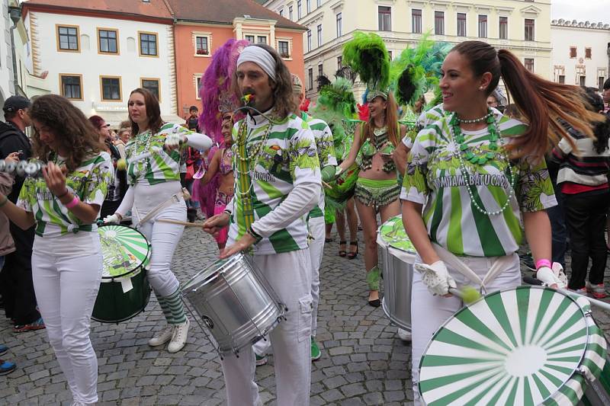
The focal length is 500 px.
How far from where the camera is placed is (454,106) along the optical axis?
2117 millimetres

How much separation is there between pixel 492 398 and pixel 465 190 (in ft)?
2.75

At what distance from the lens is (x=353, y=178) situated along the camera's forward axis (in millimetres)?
5762

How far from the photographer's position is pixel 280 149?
7.96 feet

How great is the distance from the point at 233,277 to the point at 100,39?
114ft

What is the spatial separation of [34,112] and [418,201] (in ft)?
7.23

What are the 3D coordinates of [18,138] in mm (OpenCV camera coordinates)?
(-2564, -580, 4488)

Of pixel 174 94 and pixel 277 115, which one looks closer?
pixel 277 115

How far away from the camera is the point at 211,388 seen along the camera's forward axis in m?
3.38

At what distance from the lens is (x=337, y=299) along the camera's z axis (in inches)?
204

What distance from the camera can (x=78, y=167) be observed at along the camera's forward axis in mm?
2961

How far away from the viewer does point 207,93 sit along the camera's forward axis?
14.4 ft

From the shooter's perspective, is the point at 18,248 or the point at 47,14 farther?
the point at 47,14

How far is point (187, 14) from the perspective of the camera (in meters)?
35.4

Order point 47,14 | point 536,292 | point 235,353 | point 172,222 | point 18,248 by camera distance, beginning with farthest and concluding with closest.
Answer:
point 47,14 > point 18,248 > point 172,222 > point 235,353 > point 536,292

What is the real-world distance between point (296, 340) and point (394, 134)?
310 cm

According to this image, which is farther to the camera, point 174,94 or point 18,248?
point 174,94

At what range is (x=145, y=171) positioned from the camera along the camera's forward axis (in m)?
4.05

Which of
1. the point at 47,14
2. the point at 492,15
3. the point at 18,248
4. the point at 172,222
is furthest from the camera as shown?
the point at 492,15

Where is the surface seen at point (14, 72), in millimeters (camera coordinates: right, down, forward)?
(-9722, -4369, 16797)

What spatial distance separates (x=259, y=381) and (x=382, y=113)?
290 centimetres

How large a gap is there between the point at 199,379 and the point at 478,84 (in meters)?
2.69

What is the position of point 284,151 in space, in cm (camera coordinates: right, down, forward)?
(-10, -25, 243)
